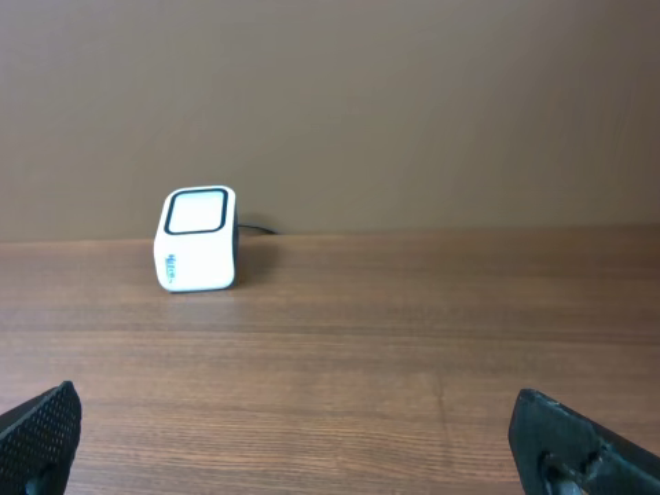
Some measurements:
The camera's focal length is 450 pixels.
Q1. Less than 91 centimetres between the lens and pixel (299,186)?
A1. Yes

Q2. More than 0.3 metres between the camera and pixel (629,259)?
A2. Yes

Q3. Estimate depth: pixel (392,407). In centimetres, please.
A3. Looks like 34.2 centimetres.

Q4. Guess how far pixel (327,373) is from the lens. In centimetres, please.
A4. 37.8 centimetres.

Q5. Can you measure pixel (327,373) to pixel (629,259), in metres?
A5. Roughly 0.395 metres.

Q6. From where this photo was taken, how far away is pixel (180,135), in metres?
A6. Its depth is about 0.586 metres.

